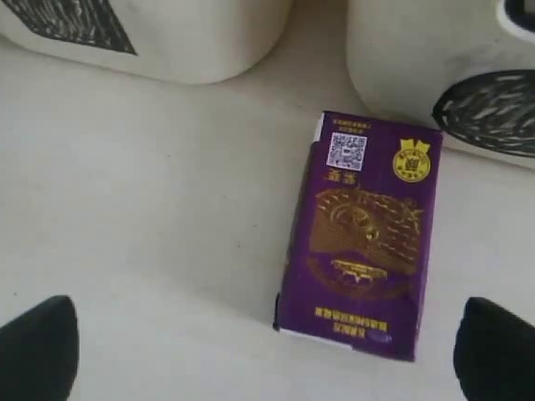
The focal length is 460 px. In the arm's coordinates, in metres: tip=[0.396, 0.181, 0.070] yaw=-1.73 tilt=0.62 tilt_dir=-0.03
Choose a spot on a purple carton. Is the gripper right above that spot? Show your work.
Purple carton: at (355, 274)
Going straight down, the gripper lands at: (280, 327)
Gap right in the picture ≈ 0.026 m
Gap up in the picture ≈ 0.019 m
Picture right, in the arm's axes = (cos(yaw), sin(yaw)) = (cos(-1.73), sin(-1.73)) = (-0.159, -0.987)
Picture up, in the arm's axes = (-sin(yaw), cos(yaw)) = (0.987, -0.159)
Move = gap right × picture right + gap up × picture up = 0.026 × (-0.159, -0.987) + 0.019 × (0.987, -0.159) = (0.015, -0.029) m
New position = tip + move = (0.396, 0.181) + (0.015, -0.029) = (0.411, 0.152) m
Distance to move = √(0.015² + (-0.029)²) = 0.033 m
Lined up (within 0.02 m)? 0.033 ≥ 0.02, so no
